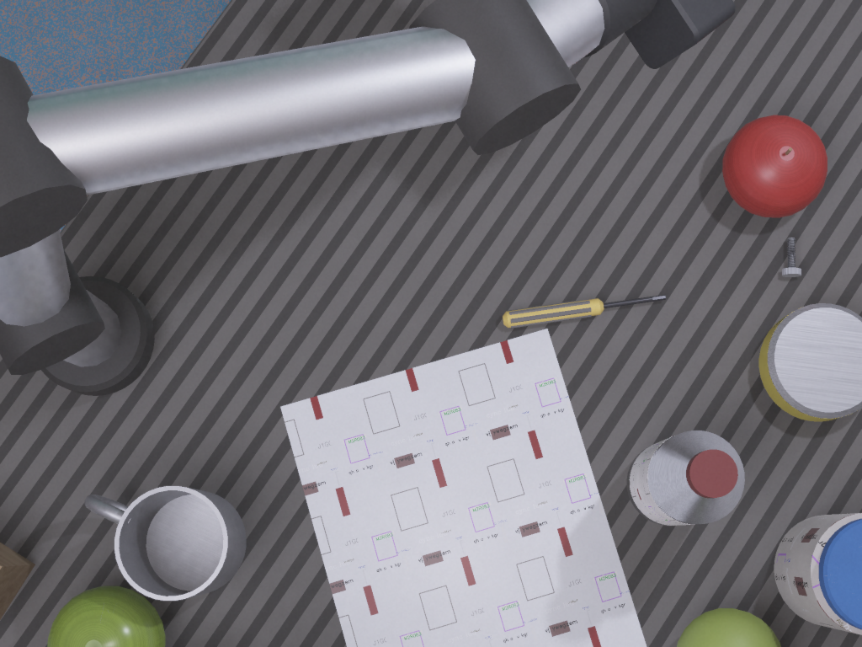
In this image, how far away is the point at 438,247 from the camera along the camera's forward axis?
39.99 inches

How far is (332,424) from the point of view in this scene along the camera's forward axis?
3.262ft

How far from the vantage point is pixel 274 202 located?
1.02 m

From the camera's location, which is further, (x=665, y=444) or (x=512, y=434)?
(x=512, y=434)

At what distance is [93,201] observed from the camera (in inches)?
40.24

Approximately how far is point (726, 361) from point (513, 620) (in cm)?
25.0

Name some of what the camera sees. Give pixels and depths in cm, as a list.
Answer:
- mug (175,541): 97.7 cm
- bottle (686,479): 84.2 cm

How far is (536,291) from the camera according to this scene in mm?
1010

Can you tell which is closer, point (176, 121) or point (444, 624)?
point (176, 121)

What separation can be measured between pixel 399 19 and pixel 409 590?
441mm

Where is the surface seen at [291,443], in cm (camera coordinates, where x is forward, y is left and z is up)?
(99.2, 10.4, -9.0)

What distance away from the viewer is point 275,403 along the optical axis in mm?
997

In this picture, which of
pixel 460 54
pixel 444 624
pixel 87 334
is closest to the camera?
pixel 460 54

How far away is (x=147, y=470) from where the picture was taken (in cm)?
98.9

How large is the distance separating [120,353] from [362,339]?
7.03 inches

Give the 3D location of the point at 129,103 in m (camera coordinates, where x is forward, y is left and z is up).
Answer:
(0.618, 0.141, 0.103)

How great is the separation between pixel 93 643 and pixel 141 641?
0.03 metres

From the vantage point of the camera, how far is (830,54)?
1.04m
